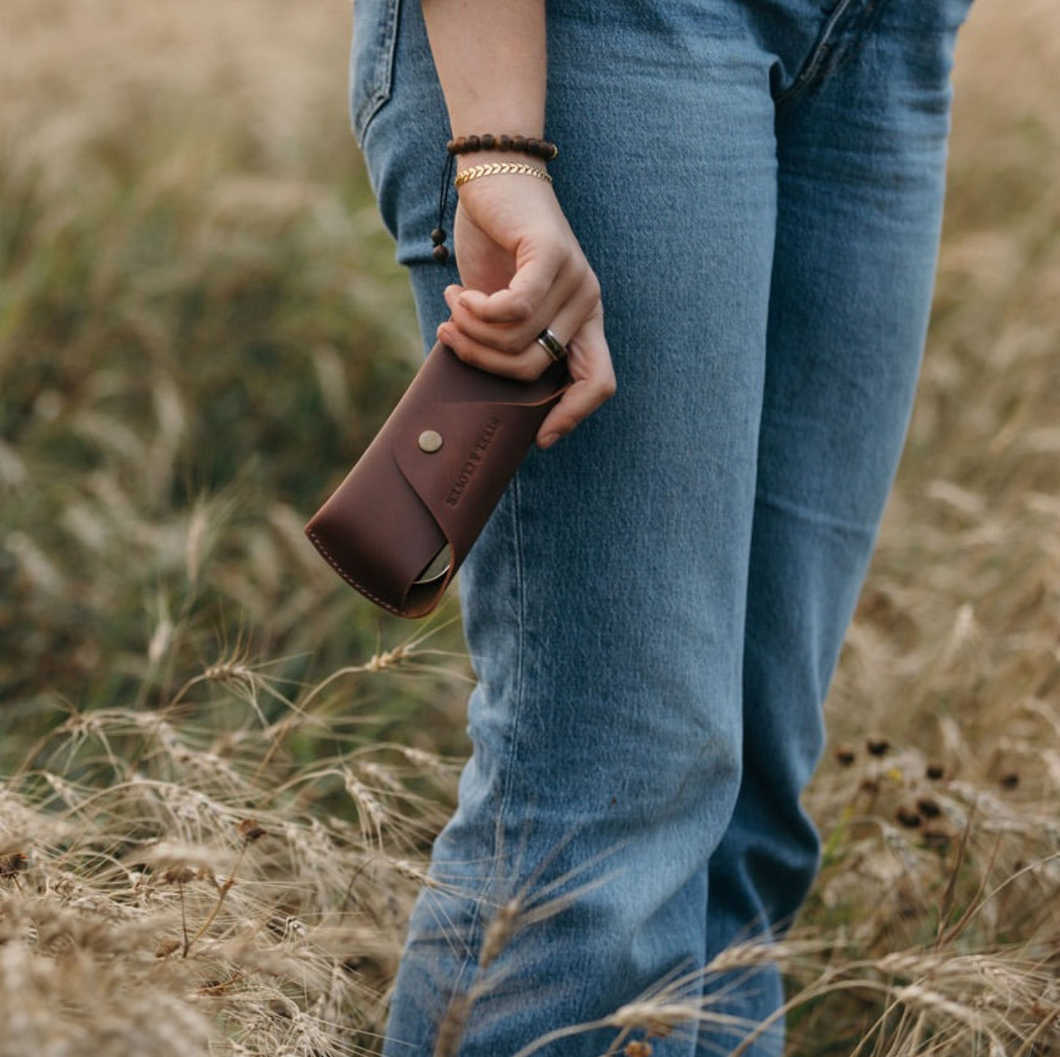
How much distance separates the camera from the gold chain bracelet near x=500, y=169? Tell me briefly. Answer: About 35.2 inches.
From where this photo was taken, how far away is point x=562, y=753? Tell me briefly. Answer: Depth: 38.5 inches.
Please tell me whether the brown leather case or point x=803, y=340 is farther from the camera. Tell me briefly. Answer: Point x=803, y=340, by depth.
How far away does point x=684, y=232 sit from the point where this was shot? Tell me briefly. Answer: Close to 36.9 inches.
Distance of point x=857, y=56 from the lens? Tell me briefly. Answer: Approximately 39.8 inches.
